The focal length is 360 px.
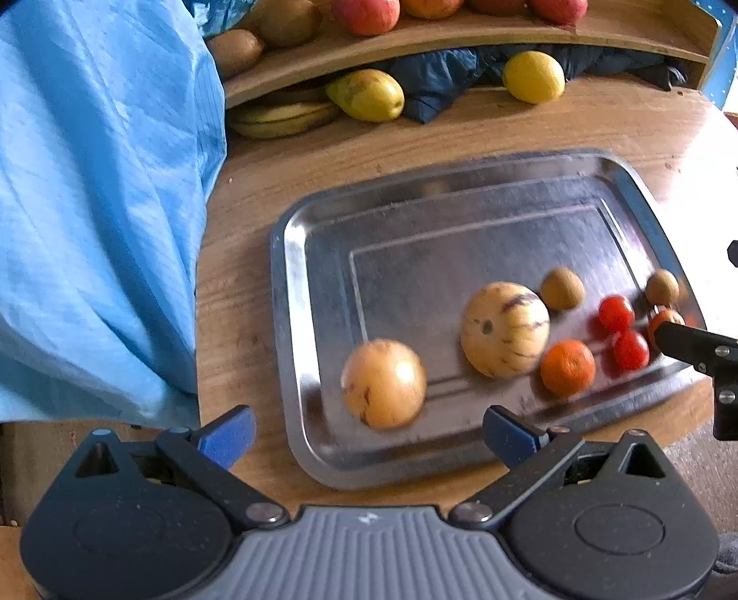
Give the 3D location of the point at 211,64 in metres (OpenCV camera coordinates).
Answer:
(-0.137, -0.210, 0.241)

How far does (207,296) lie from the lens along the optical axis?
0.850 ft

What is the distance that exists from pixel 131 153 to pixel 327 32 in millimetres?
236

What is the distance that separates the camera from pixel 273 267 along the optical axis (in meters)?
0.239

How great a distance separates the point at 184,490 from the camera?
0.059 metres

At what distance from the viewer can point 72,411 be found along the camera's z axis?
0.910 ft

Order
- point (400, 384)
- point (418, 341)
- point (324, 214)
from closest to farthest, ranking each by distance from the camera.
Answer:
point (400, 384), point (418, 341), point (324, 214)

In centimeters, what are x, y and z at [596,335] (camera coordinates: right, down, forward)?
(14.7, 2.1, 19.6)

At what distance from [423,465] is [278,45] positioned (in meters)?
0.373

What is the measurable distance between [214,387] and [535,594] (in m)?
0.233

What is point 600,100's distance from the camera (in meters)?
0.285

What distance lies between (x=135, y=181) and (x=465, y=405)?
248 mm

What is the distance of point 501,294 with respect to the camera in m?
0.174

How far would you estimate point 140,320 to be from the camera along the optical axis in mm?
238

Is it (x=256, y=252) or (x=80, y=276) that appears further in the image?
(x=256, y=252)

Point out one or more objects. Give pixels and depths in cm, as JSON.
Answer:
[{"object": "purple-striped pale melon", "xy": [505, 329], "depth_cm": 16.9}, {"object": "mandarin", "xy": [568, 367], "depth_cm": 16.8}, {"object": "plain yellow-brown round fruit", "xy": [384, 383], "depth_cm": 17.2}, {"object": "metal tray", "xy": [313, 287], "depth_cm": 24.3}]

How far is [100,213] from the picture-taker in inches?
7.48

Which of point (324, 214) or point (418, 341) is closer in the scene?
point (418, 341)
